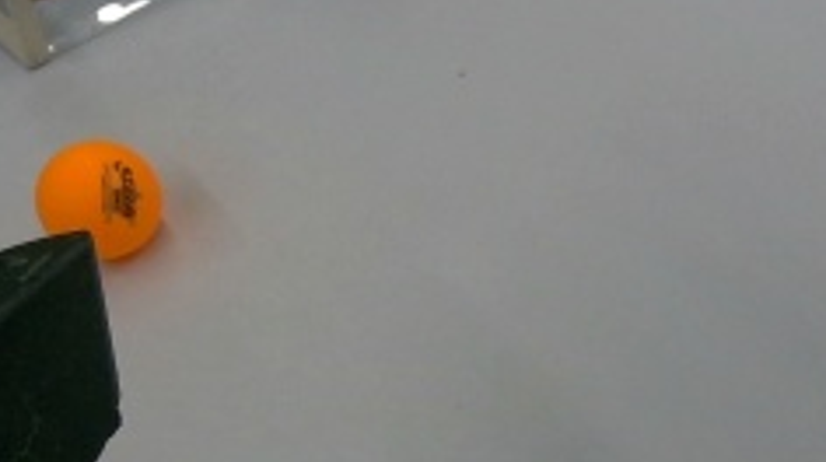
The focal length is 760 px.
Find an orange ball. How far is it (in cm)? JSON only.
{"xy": [103, 197], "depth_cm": 24.0}
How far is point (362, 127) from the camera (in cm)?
29.7
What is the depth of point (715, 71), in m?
0.300
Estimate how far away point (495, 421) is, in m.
0.215
